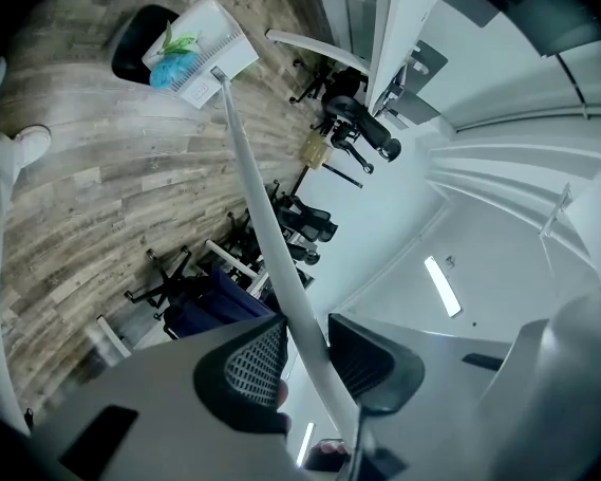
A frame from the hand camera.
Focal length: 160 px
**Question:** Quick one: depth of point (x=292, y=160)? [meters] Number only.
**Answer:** 2.401

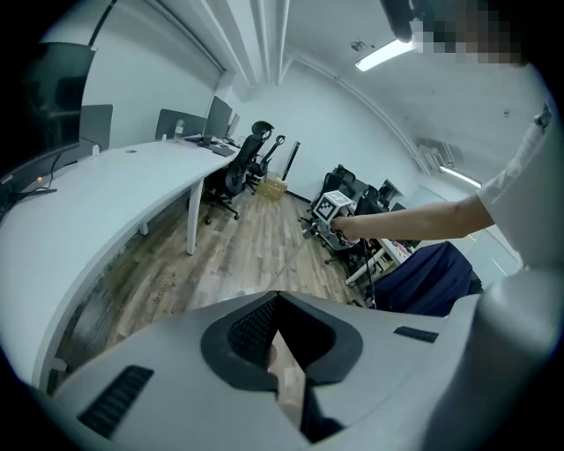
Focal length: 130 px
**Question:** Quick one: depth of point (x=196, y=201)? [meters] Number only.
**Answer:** 0.752

